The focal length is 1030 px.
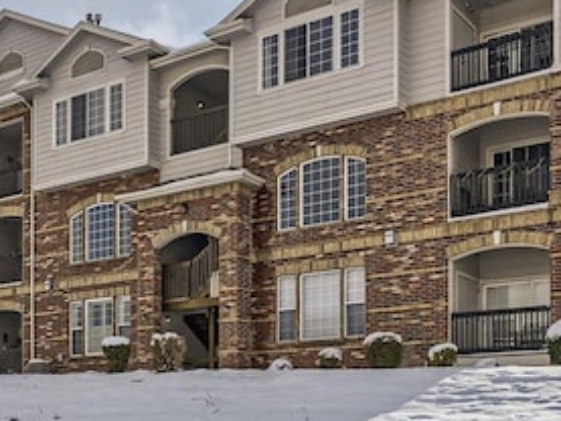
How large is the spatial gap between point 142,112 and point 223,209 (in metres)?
4.65

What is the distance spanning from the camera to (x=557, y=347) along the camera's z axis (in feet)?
67.7

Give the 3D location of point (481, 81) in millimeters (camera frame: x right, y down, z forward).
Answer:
(4534, -2949, 24033)

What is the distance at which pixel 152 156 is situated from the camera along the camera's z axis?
28.7 meters

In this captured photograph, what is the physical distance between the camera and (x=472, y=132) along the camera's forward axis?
990 inches

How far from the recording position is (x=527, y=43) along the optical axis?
78.3 ft

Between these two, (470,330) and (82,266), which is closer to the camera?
(470,330)

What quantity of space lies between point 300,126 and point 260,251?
11.2 feet

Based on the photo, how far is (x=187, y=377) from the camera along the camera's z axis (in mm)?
21464

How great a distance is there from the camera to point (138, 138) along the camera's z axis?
94.3 ft

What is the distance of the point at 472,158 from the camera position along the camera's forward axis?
82.9ft

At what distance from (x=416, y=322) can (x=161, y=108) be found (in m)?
9.78

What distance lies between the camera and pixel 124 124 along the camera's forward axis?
29157 millimetres

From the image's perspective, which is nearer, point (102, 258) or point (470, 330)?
point (470, 330)

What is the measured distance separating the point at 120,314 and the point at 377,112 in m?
9.61

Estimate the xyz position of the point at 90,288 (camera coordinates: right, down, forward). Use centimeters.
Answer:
(-550, 226, 2955)

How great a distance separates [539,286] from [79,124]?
13790 millimetres

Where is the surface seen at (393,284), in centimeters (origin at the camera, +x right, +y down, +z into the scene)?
(256, 168, 2430)

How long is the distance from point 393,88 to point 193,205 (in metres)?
6.01

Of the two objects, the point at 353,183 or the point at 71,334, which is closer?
the point at 353,183

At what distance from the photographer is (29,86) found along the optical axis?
30.7m
